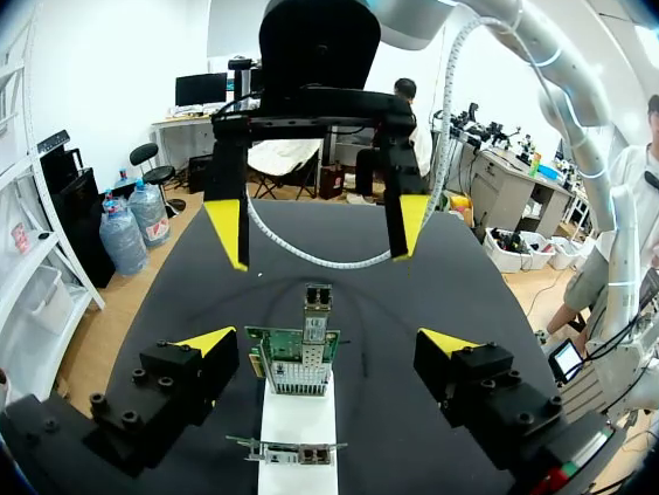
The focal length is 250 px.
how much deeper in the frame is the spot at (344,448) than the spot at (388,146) Around 2.1 in
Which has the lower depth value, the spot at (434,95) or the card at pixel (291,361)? The card at pixel (291,361)
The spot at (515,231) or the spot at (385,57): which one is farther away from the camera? The spot at (385,57)
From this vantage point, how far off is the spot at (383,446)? Around 8.0 in
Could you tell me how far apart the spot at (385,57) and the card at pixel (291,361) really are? Around 119.0 in
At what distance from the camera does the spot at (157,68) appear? Around 60.8 in
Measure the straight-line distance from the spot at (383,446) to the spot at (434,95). Around 125.1 in
